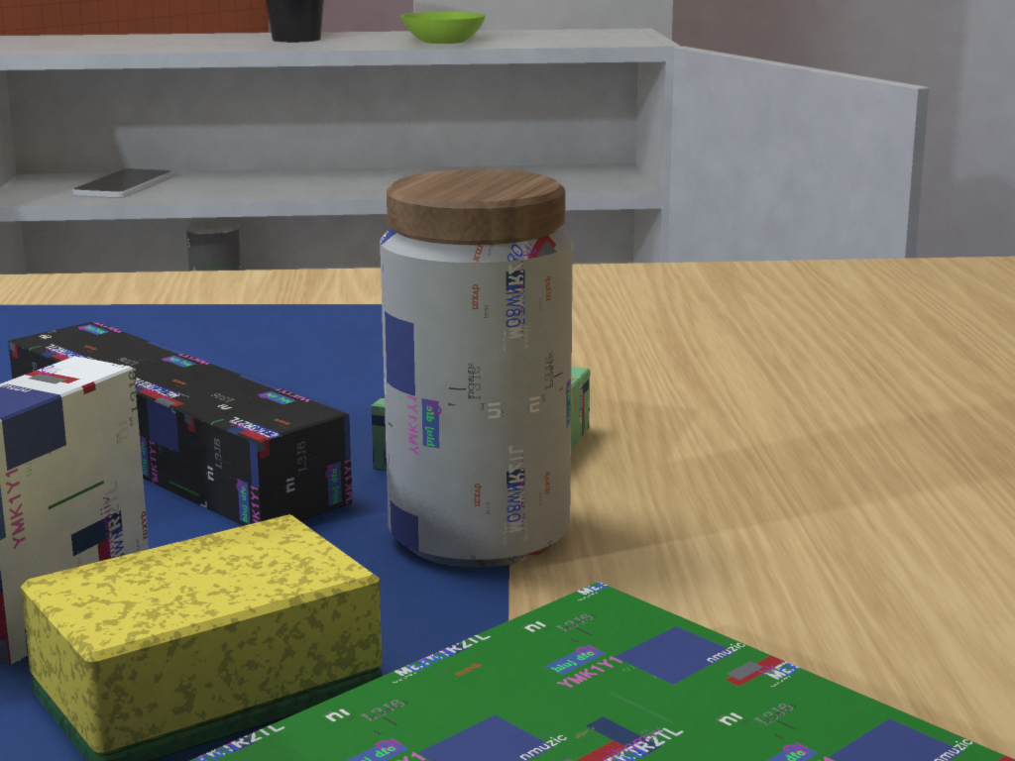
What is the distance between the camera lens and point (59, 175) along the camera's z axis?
2048 millimetres

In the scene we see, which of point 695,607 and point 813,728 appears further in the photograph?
point 695,607

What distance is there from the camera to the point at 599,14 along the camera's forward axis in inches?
86.84

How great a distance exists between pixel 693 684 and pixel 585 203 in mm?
1503

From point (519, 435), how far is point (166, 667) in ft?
0.534

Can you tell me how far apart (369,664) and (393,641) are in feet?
0.116

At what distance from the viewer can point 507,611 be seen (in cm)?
54.4

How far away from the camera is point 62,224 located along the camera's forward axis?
2085 mm

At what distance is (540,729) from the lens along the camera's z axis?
421 millimetres

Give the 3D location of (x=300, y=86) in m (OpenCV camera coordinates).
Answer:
(-0.269, -0.382, 2.053)

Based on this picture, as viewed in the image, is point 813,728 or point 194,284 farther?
point 194,284

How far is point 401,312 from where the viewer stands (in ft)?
1.815

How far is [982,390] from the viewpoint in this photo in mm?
769

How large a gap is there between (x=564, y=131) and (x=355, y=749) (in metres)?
1.743

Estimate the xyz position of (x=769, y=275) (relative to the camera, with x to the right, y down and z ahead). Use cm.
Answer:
(16.3, -6.5, 98.3)

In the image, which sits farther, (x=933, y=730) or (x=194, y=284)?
(x=194, y=284)

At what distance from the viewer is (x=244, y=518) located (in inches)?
24.07
